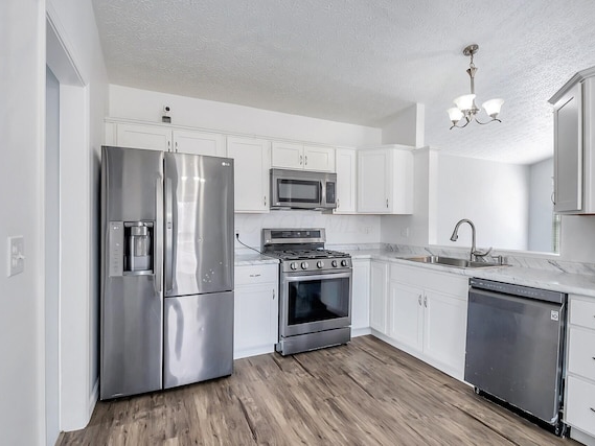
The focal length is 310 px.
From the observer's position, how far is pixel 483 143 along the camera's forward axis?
542cm

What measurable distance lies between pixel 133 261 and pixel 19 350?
1.38 metres

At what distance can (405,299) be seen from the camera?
305cm

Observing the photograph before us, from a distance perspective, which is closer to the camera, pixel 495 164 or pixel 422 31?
pixel 422 31

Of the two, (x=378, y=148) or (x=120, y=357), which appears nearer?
(x=120, y=357)

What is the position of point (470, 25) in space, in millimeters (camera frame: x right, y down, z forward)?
(1242, -1420, 2202)

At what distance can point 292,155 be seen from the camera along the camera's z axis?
11.6ft

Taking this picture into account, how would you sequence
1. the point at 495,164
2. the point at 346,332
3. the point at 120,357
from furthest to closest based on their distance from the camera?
1. the point at 495,164
2. the point at 346,332
3. the point at 120,357

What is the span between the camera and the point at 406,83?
310cm

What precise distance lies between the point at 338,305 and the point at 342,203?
49.0 inches

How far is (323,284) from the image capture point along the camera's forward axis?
3.21 m

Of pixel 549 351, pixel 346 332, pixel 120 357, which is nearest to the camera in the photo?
pixel 549 351

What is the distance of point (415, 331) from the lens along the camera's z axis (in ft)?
9.59

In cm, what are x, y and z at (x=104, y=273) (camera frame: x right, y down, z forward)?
(-135, 35, 224)

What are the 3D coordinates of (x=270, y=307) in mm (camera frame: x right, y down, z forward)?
(-263, 832, 3077)

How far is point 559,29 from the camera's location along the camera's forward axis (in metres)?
2.28

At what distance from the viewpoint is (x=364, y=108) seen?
3.71 meters

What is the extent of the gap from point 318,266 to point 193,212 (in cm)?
134

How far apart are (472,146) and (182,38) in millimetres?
5125

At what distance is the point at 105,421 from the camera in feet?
6.80

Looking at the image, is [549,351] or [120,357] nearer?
[549,351]

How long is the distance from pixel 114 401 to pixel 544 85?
16.2 feet

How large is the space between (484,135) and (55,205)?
5.66 metres
